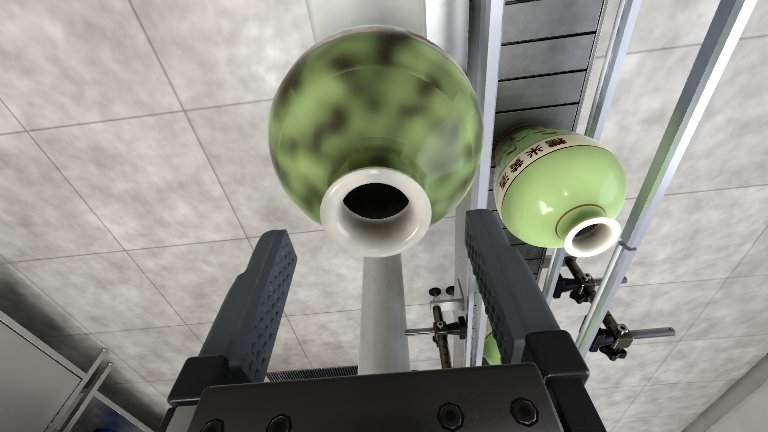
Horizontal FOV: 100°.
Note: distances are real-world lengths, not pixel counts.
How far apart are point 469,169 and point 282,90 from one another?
0.103 metres

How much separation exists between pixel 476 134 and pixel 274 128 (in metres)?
0.103

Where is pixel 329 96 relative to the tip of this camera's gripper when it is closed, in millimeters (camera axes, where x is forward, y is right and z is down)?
(14, -22, -61)

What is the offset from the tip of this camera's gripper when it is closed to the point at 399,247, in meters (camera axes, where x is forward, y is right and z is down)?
(0.019, 0.010, 0.007)

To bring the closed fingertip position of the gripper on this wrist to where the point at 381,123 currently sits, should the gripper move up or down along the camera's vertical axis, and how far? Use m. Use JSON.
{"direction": "up", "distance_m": 0.048}

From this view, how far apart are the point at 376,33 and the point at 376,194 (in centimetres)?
12.3

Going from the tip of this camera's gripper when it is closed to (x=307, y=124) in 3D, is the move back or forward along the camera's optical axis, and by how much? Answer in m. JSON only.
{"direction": "forward", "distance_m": 0.020}

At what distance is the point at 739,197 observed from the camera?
1409mm

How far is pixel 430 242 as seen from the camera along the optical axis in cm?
154.2

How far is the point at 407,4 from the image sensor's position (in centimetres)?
24.2

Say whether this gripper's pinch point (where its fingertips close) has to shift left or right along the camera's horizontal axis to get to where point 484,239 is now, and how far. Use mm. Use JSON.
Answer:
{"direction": "right", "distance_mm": 36}

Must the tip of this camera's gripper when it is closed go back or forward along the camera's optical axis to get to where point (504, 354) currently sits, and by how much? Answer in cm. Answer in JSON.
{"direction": "back", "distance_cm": 4.4}

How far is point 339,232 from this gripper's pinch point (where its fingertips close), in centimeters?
2.2

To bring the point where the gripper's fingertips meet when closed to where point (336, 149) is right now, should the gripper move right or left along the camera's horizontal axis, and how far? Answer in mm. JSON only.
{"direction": "left", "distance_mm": 19}

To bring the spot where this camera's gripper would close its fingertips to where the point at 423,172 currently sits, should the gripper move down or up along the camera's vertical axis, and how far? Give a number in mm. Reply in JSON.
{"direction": "up", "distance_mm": 28}

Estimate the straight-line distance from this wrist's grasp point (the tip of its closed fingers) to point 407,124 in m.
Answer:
0.052

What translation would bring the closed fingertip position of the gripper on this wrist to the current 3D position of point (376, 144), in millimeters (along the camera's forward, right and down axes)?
(13, -1, -39)

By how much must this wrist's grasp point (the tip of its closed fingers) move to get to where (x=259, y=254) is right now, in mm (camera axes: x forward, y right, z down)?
(-15, -41, 6)

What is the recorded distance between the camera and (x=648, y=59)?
3.502ft

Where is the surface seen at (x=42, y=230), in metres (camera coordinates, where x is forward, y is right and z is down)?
(1.465, -1.537, 0.065)
